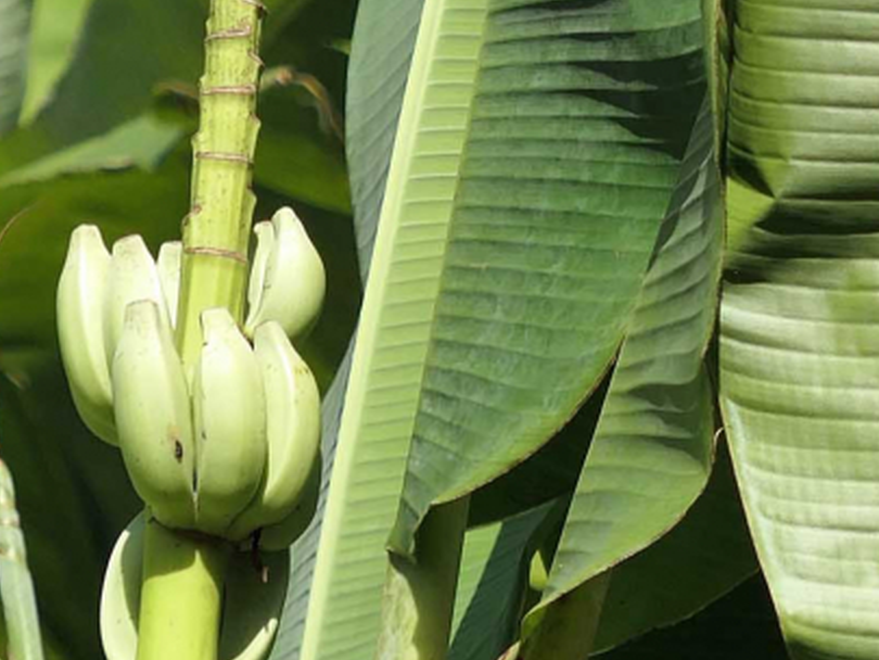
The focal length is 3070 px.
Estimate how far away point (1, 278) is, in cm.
163.5
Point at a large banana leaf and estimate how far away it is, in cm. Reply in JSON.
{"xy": [489, 168], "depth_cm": 118.4}
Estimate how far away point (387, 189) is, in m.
1.303
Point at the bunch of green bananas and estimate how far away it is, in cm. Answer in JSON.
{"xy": [207, 409], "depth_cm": 92.3}
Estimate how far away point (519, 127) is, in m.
1.185
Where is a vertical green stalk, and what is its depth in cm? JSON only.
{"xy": [196, 559], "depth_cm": 95.4}
